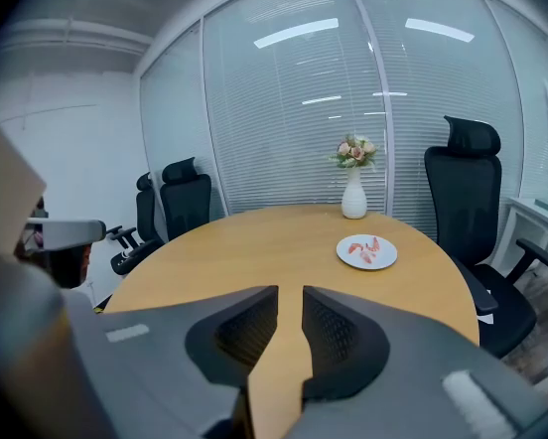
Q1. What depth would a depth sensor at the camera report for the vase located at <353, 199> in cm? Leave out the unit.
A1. 51

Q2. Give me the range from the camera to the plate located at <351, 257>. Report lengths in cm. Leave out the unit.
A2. 33

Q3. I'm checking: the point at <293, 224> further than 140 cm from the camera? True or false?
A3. False

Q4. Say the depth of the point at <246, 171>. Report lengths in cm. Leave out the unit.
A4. 95

